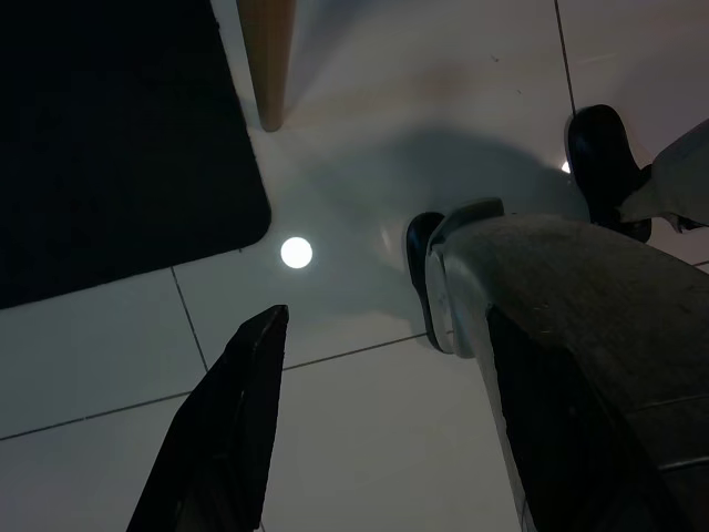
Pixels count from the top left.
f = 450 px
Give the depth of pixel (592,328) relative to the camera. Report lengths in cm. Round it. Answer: approx. 12 centimeters
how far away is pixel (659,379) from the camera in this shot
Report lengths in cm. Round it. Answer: approx. 10 centimeters
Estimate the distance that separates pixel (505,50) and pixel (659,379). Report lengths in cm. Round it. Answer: approx. 54 centimeters
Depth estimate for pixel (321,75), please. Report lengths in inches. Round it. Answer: approx. 21 inches
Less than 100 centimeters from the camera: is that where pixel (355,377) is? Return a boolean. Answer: true
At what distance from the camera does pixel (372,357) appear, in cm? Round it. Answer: approx. 60 centimeters
